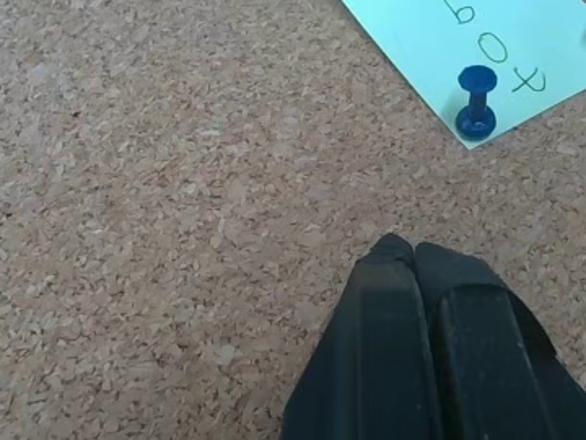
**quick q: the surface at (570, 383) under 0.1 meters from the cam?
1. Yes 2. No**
1

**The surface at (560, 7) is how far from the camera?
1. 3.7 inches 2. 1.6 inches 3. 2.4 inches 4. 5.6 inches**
4

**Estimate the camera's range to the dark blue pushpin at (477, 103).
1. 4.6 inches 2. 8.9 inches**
1

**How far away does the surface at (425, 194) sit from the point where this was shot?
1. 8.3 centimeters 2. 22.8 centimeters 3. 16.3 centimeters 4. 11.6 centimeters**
4

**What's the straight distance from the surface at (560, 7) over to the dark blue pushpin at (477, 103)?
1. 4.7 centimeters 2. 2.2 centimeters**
1

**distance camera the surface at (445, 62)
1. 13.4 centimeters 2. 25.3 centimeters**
1

